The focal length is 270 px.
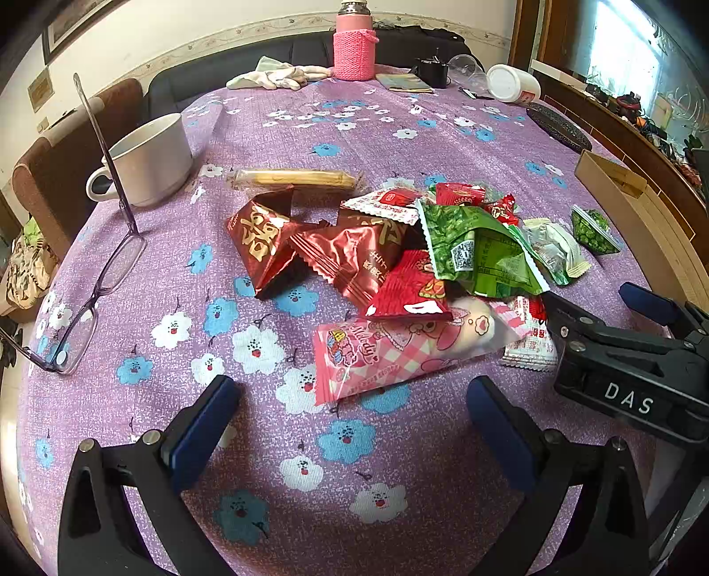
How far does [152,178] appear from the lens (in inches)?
6.62

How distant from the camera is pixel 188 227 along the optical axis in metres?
0.17

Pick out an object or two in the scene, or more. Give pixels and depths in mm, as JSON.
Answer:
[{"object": "white mug", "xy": [151, 160], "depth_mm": 156}, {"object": "purple flowered tablecloth", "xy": [248, 443], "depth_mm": 98}, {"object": "pink checked snack packet", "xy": [390, 355], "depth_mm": 101}]

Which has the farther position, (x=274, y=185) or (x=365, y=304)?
(x=274, y=185)

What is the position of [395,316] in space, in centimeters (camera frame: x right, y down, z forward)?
(1.5, 0.6, 9.6)

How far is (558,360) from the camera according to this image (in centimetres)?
10.6

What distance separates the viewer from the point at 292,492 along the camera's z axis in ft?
0.28

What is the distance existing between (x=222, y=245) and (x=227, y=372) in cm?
8.2

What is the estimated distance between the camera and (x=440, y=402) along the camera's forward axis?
0.357 feet

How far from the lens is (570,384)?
86 mm

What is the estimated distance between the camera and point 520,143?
25.6 centimetres

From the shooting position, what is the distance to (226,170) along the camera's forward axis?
0.676ft

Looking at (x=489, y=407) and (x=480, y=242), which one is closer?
(x=489, y=407)

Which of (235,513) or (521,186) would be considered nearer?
(235,513)

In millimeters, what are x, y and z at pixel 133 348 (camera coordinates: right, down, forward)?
(-126, 29, 118)

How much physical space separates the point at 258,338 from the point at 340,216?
0.07 m

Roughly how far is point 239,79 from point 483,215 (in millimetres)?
565

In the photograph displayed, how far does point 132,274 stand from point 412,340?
19.0 centimetres
